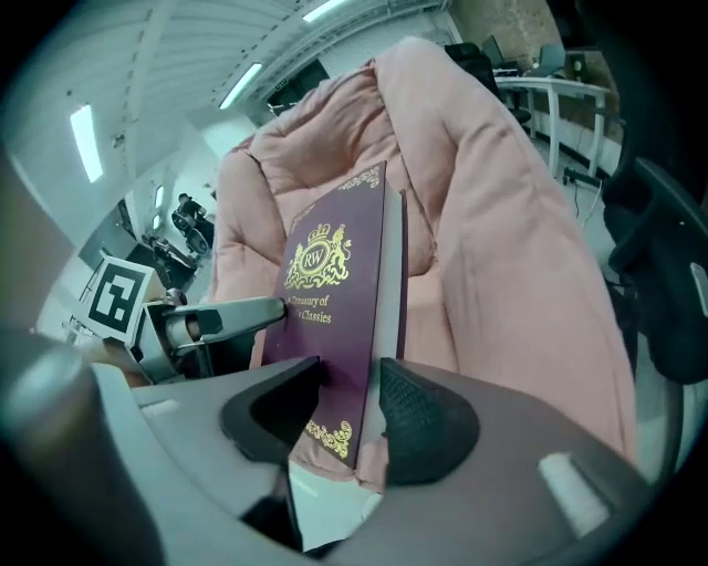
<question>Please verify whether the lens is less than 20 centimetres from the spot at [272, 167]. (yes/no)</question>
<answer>no</answer>
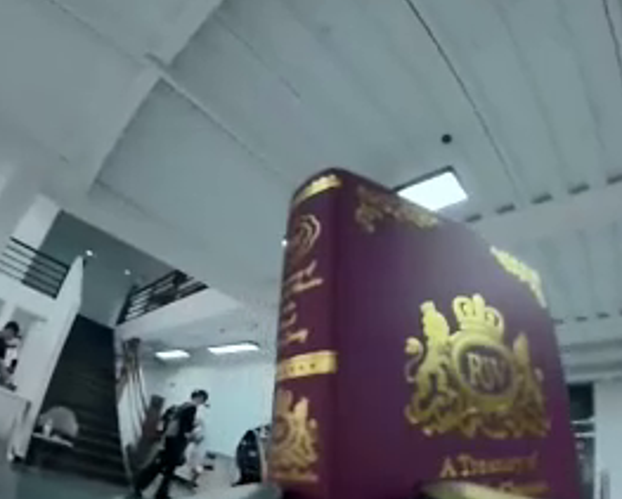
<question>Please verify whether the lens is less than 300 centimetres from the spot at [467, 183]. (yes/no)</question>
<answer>yes</answer>
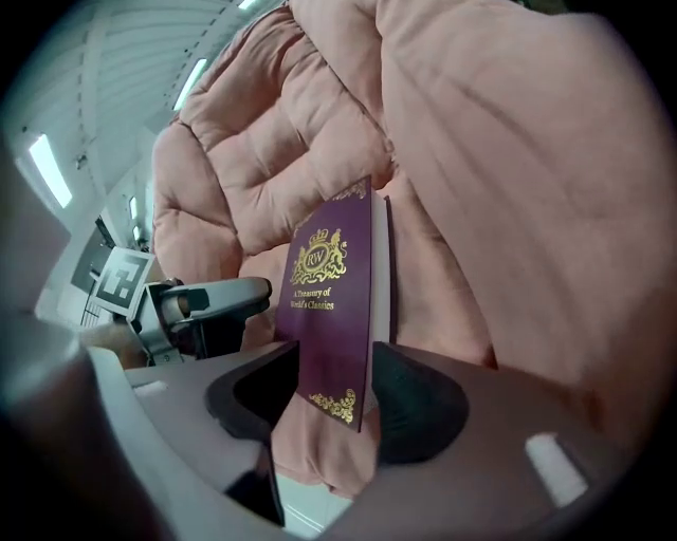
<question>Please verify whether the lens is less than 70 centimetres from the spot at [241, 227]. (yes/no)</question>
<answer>yes</answer>
